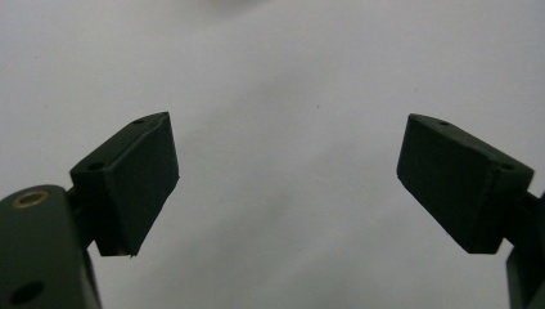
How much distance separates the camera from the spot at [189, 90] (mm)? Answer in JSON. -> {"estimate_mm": 181}
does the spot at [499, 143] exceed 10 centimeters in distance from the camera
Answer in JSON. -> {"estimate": true}
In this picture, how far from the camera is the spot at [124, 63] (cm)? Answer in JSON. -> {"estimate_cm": 19.3}
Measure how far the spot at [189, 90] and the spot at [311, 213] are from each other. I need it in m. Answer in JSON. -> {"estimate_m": 0.109}
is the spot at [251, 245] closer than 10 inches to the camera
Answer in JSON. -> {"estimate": true}
